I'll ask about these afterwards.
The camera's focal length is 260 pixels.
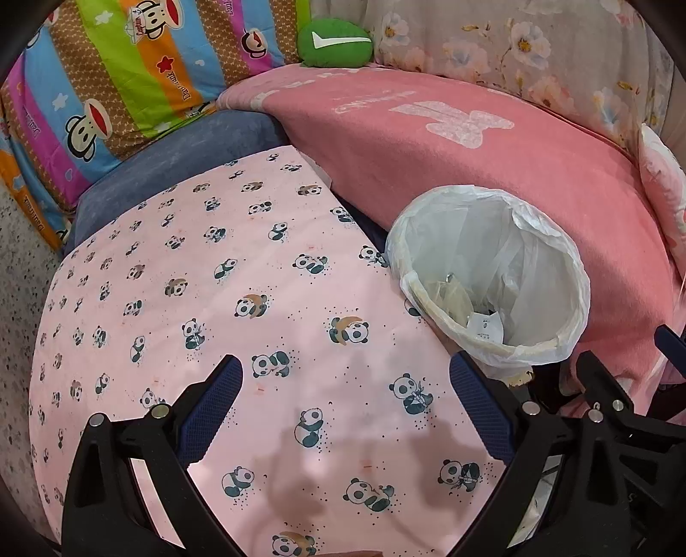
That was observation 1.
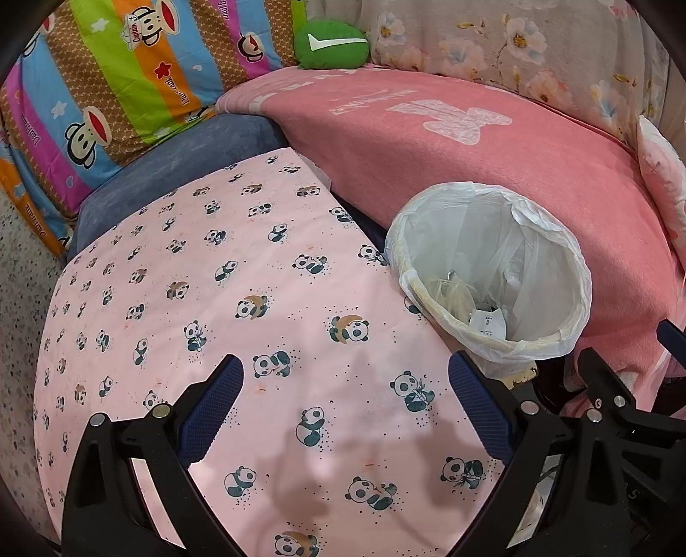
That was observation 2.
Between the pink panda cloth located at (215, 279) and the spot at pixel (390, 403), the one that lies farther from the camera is the pink panda cloth located at (215, 279).
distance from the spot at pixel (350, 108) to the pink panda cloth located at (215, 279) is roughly 45.8 cm
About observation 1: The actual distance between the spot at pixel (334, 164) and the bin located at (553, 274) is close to 51.6 cm.
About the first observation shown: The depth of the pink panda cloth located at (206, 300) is 26.4 cm.
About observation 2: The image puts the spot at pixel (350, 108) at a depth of 49.2 cm.
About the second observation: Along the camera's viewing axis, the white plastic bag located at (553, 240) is 27.0 cm out.
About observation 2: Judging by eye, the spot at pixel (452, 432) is 16.8 cm from the camera.
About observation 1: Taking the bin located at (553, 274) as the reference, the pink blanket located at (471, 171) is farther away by 6.8 cm.
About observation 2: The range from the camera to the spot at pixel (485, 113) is 46.9 cm.
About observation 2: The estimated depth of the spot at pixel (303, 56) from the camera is 90.6 cm.
